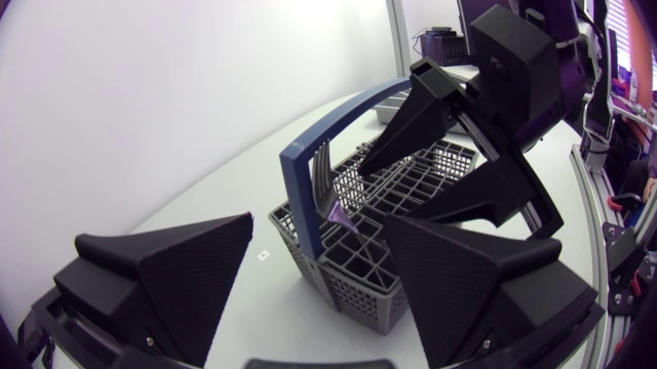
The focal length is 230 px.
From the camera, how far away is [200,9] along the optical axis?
488 mm

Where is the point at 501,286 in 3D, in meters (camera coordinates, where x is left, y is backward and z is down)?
(-0.038, -0.033, 0.025)

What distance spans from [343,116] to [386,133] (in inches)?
1.26

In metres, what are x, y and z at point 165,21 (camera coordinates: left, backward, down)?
(0.406, -0.425, -0.389)

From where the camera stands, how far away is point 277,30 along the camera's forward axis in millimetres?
702

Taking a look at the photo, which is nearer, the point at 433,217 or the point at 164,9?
the point at 433,217

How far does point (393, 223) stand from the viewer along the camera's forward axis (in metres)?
0.10

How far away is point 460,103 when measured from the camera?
0.14m

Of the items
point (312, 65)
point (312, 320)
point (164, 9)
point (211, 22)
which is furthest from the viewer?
point (312, 65)

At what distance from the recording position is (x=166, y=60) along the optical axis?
1.538 ft

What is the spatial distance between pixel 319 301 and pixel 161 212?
1.587 feet

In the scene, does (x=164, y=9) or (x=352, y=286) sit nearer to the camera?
(x=352, y=286)

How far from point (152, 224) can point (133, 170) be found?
0.15m

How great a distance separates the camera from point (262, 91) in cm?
72.1

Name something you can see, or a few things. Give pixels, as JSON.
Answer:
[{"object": "grey mesh cutlery basket", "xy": [349, 282]}]

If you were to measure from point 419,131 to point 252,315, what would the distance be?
285 millimetres

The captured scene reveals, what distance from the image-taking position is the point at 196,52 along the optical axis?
0.53 metres

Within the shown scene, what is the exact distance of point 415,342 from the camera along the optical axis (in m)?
0.18
